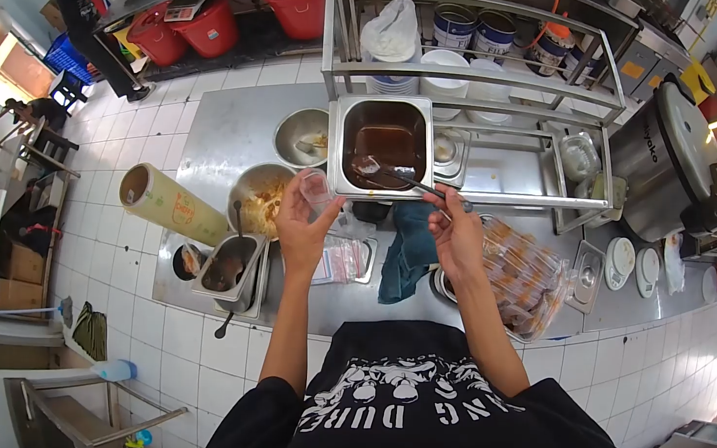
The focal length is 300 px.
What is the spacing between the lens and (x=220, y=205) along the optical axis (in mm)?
737

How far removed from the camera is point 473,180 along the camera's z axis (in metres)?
0.734

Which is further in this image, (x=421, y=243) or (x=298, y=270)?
(x=421, y=243)

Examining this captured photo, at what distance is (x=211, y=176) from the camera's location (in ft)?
2.550

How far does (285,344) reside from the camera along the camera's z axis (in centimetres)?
40.4

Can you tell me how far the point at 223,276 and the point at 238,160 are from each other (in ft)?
1.172

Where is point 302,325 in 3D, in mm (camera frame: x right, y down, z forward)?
(-80, 149, 416)

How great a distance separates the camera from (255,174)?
713mm

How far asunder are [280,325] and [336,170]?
26.1cm

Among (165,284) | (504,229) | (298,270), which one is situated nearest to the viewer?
(298,270)

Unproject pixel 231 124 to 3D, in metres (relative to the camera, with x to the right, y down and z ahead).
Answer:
(-0.381, -0.299, 0.812)

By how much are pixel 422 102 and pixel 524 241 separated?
38.6 centimetres

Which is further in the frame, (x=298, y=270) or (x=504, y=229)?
(x=504, y=229)

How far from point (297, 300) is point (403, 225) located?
35.2 centimetres

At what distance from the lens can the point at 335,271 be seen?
671 millimetres

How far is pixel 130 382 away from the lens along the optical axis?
1379 millimetres

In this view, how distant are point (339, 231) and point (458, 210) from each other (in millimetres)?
323

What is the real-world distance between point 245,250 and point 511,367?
57.8 centimetres

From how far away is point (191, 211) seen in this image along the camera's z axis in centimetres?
56.8

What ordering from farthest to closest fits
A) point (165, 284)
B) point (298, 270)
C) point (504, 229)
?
point (165, 284) > point (504, 229) > point (298, 270)

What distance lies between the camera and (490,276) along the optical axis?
22.88 inches

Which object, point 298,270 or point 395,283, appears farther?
point 395,283

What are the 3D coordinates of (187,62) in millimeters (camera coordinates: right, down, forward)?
(-1353, -1302, 1859)
